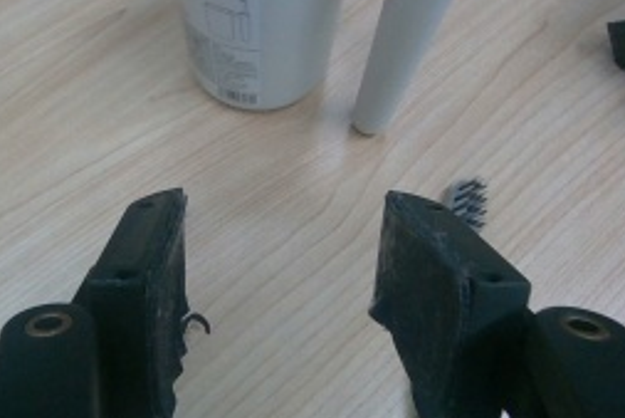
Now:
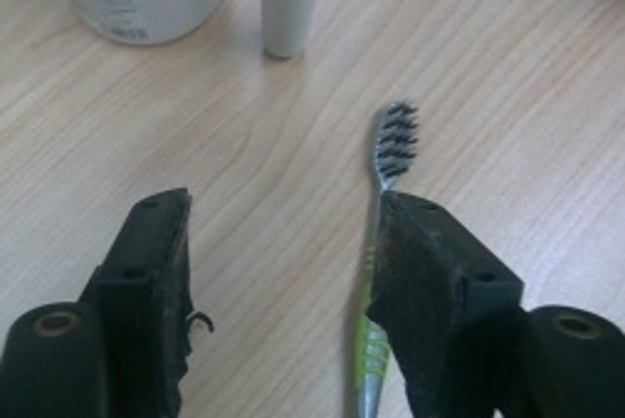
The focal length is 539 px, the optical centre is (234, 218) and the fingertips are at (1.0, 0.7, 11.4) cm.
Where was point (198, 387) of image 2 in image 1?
[269, 412]
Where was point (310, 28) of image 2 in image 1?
[391, 114]
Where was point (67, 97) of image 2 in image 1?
[176, 144]
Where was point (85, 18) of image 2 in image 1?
[203, 81]
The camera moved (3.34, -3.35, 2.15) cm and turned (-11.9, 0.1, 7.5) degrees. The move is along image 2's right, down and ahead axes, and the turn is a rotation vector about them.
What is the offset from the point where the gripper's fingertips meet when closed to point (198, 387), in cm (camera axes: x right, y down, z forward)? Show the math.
Match in image 1: (269, 412)
Lens distortion: small
Corrected for the turn = (269, 412) rotated by (11.9, -0.1, -7.5) degrees = (283, 287)
Shift in y = 287 - 387 = -100 px
Pixels from centre = 287 - 218 = 69 px
Depth = (focal length × move down - pixels from centre × move ahead) / shift = (539 × (-3.35) - 69 × 2.15) / (-100) = (-1805.65 - 148.35) / (-100) = -1954 / (-100) = 19.5 cm
Right of the camera = (x - centre x) × depth / focal length = (198 - 234) × 19.5 / 539 = -1.3 cm
Down from the camera = (y - centre y) × depth / focal length = (387 - 218) × 19.5 / 539 = 6.1 cm
From the fingertips = (right, down, depth) - fingertips = (-1.3, 6.1, 19.5) - (1.0, 0.7, 11.4) = (-2.3, 5.4, 8.1) cm
Is that point where the fingertips would close? no
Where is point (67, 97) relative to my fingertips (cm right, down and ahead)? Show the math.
Match in image 1: (176, 144)
Lens distortion: small
Corrected for the turn = (176, 144) rotated by (11.9, -0.1, -7.5) degrees = (155, 34)
Shift in x = 155 - 67 = 88 px
Pixels from centre = 155 - 234 = -79 px
Depth = (focal length × move right - pixels from centre × move ahead) / shift = (539 × 3.34 - (-79) × 2.15) / 88 = (1800.26 - (-169.85)) / 88 = 1970.11 / 88 = 22.4 cm
Right of the camera = (x - centre x) × depth / focal length = (67 - 234) × 22.4 / 539 = -6.9 cm
Down from the camera = (y - centre y) × depth / focal length = (97 - 218) × 22.4 / 539 = -5.0 cm
From the fingertips = (right, down, depth) - fingertips = (-6.9, -5.0, 22.4) - (1.0, 0.7, 11.4) = (-7.9, -5.7, 11.0) cm
Is that point where the fingertips would close? no
